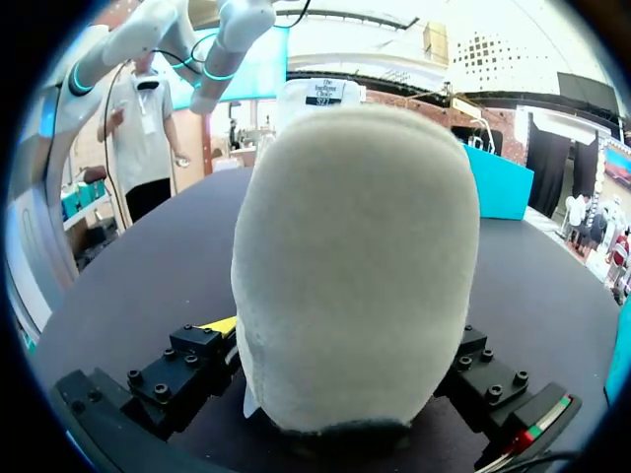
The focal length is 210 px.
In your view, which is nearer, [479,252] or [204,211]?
[479,252]

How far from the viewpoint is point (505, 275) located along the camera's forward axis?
0.18m

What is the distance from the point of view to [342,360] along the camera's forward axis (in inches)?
1.68

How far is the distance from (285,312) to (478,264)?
25.5cm

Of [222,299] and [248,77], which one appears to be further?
[248,77]

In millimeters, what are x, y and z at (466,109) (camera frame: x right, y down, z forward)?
(3831, -3692, 3943)

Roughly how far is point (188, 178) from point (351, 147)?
428.0 centimetres

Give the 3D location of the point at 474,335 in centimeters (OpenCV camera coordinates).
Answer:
(5.9, 3.8, 6.3)

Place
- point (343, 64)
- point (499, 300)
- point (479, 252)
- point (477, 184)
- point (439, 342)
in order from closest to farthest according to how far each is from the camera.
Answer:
point (439, 342), point (499, 300), point (479, 252), point (477, 184), point (343, 64)

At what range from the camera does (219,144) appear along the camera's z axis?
12.258 ft

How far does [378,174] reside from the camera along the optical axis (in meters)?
0.04

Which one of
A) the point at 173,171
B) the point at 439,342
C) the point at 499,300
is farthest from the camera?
the point at 173,171

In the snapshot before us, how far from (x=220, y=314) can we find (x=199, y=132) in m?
4.74

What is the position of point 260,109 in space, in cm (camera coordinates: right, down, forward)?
(-148.1, -287.5, 366.6)

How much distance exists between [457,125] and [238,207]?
642.9 cm

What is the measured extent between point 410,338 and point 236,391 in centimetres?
10.7

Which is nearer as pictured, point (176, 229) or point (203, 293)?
point (203, 293)

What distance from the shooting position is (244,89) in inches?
40.48

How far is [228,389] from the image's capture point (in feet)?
0.29

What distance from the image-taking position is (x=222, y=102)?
1055 mm

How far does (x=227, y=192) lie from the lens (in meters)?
0.44

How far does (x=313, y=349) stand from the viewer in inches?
1.71

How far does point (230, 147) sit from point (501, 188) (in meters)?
4.71
